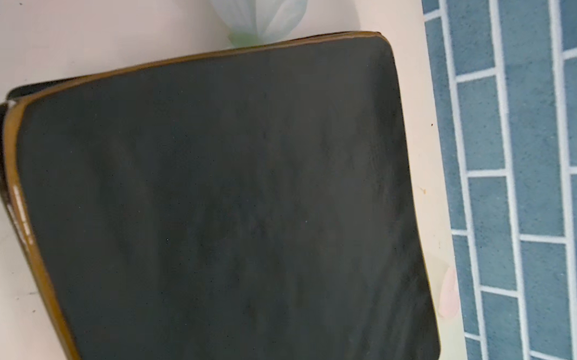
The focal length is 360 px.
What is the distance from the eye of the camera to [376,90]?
0.725 ft

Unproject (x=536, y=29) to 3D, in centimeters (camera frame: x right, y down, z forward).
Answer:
(20.6, -11.8, 34.3)

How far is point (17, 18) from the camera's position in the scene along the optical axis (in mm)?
131

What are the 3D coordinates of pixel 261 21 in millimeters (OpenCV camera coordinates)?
(-18, -87, 220)

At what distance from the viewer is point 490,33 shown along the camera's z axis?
365mm

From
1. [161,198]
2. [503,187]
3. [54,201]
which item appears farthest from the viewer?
[503,187]

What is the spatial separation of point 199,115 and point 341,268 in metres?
0.110

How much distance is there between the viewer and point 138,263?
119mm

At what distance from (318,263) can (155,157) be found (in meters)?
0.099

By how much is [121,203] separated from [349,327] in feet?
0.459

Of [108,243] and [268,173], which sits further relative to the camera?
[268,173]

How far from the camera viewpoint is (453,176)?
0.419 meters

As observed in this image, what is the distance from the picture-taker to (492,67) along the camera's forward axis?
0.370m

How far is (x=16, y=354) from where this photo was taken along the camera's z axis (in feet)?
0.415

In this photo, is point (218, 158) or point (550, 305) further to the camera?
point (550, 305)

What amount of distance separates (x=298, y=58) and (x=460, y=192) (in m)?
0.312

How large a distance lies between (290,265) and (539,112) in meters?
0.302

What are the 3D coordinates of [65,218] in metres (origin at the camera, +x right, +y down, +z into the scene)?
(-0.068, 0.011, 0.102)

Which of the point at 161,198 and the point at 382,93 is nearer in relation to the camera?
the point at 161,198

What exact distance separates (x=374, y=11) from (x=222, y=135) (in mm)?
218

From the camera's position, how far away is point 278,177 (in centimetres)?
16.8

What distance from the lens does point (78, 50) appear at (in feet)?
0.478

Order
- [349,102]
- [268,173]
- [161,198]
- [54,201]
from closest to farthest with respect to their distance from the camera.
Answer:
[54,201] → [161,198] → [268,173] → [349,102]
